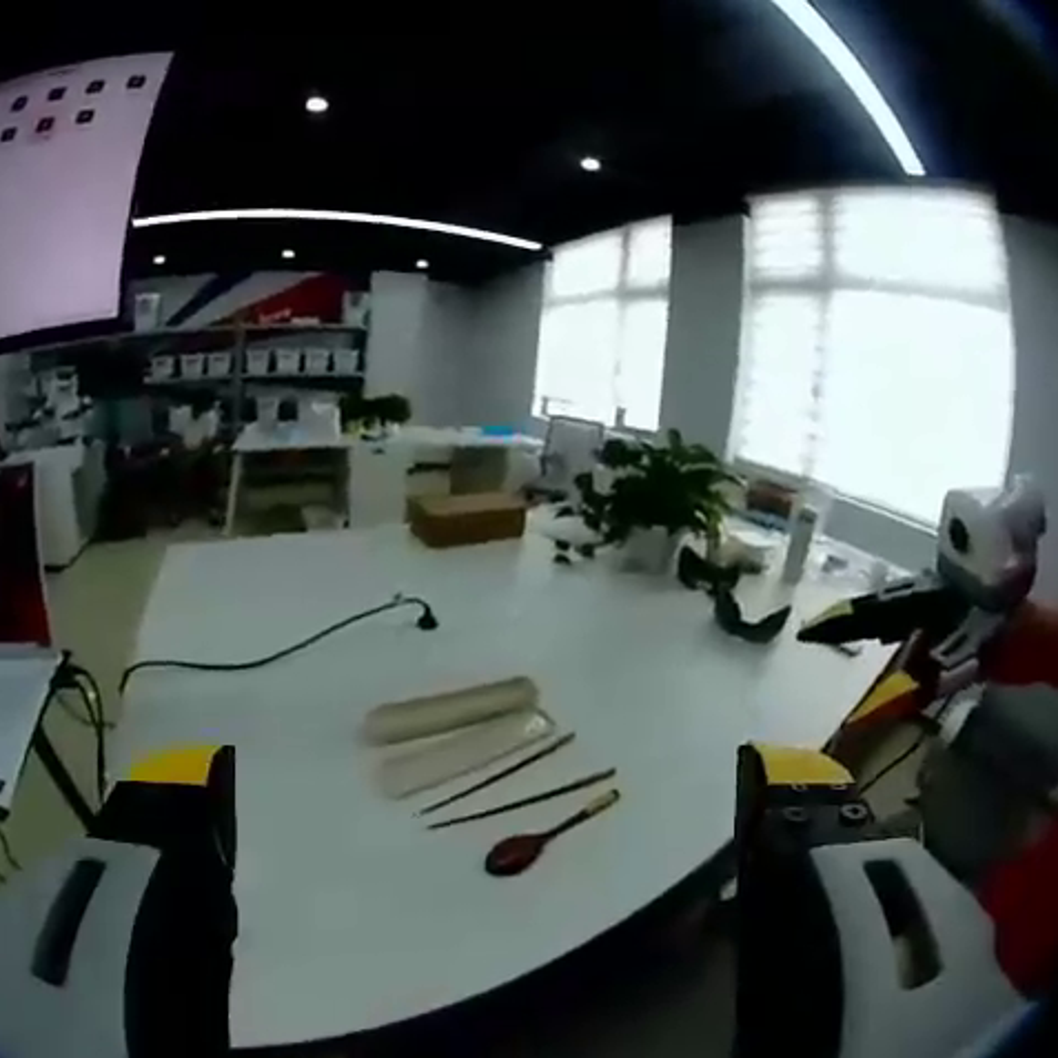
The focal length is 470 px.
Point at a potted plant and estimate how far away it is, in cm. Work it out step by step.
Pixel: (650, 493)
Endpoints: (604, 444), (693, 534)
Span in pixels = sqrt((693 - 604)^2 + (534 - 444)^2) = 127 px
Physical span: about 33.2 cm
Depth = focal length * physical span / span in pixels = 470 * 33.2 / 127 = 122.9 cm
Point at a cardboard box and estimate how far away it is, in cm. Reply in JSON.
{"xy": [440, 520], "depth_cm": 121.2}
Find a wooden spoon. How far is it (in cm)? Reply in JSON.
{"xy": [513, 855], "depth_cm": 38.4}
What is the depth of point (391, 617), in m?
0.85
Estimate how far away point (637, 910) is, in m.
0.33
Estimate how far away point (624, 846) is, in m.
0.41
